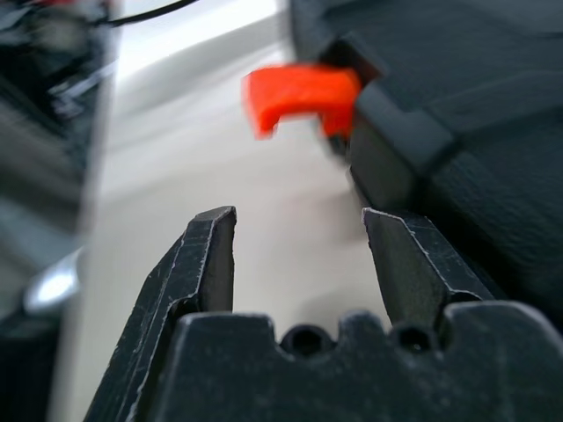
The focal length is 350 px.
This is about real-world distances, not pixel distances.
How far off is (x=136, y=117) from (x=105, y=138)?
3.2 centimetres

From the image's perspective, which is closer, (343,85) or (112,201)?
(343,85)

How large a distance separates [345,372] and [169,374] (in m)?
0.027

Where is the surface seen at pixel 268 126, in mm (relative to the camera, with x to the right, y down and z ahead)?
(-3, -25, 102)

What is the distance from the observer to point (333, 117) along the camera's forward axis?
10.9 centimetres

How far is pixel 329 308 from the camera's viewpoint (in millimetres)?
128

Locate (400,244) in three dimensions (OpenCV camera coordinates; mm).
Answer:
(29, 8, 83)

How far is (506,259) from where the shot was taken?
0.071m

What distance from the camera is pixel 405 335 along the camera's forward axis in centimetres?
6.1

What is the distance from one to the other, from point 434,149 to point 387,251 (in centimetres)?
2.9

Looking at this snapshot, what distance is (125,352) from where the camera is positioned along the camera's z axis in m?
0.062

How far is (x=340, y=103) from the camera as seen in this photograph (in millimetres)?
104

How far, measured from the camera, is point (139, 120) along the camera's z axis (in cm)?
28.1

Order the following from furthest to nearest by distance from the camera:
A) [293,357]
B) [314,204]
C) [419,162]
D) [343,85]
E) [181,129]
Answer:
1. [181,129]
2. [314,204]
3. [343,85]
4. [419,162]
5. [293,357]

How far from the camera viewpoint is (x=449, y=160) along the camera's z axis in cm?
7.9

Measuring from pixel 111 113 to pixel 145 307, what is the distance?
0.937ft

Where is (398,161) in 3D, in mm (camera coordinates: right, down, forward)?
(31, -13, 90)

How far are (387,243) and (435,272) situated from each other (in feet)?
0.083

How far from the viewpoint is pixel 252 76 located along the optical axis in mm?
111

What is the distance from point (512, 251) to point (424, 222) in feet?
0.061

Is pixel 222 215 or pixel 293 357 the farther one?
pixel 222 215

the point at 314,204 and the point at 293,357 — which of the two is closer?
the point at 293,357

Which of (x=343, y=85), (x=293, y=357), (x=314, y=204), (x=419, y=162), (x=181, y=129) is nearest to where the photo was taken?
(x=293, y=357)
